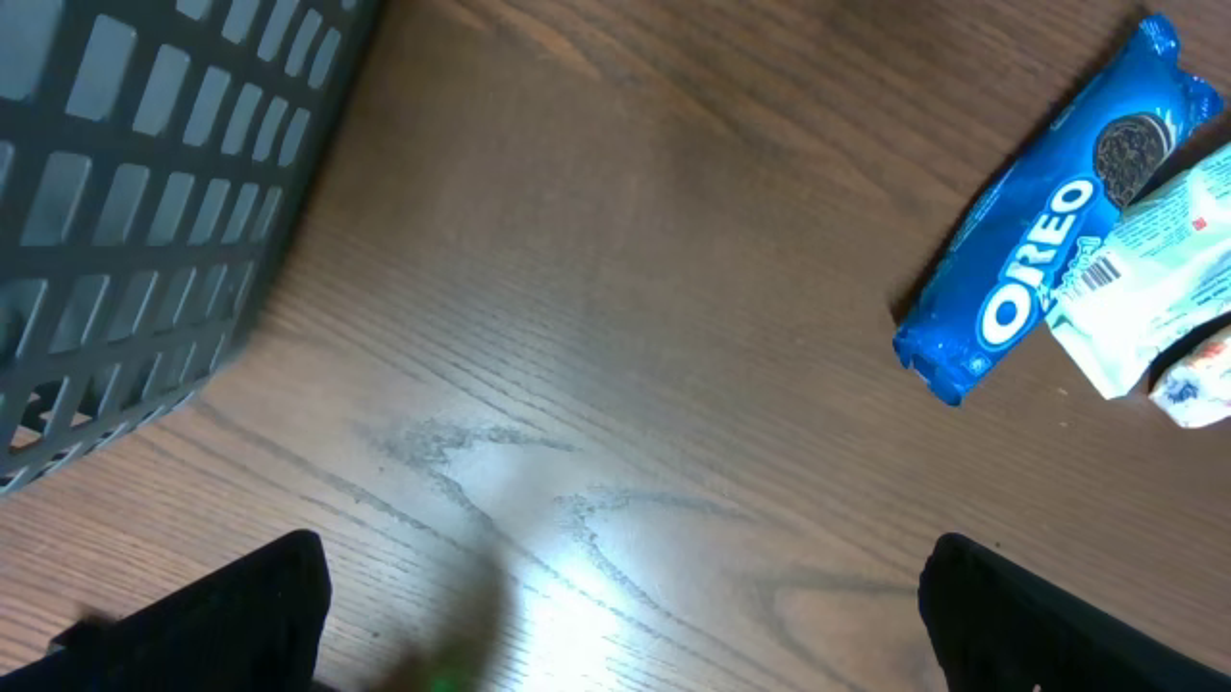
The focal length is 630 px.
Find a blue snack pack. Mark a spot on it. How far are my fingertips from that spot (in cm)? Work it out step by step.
Where the fingertips would meet: pixel (613, 568), depth ~ 9.5 cm
Blue snack pack: pixel (1045, 214), depth ~ 29.4 cm
Forward = object depth - fingertip depth = 29.4 - 9.5 = 19.9 cm
Right of the fingertips ~ 20.3 cm
Down from the fingertips ~ -9.7 cm
Total distance = sqrt(forward**2 + right**2 + down**2) = sqrt(19.9**2 + 20.3**2 + (-9.7)**2) = 30.0 cm
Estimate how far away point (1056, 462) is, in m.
0.339
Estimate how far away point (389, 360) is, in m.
0.339
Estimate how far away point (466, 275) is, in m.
0.332
